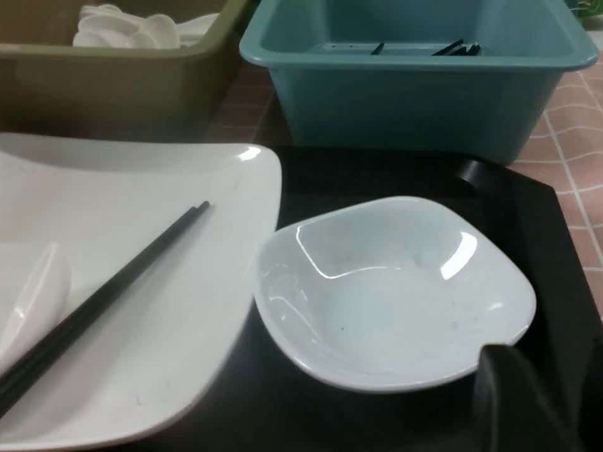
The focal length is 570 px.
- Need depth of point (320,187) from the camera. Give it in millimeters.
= 393
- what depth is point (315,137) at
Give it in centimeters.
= 41.0
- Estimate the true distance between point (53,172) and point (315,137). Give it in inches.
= 7.4
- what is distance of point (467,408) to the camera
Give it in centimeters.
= 25.3
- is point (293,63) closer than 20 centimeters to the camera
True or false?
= False.
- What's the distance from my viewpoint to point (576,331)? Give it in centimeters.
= 23.9
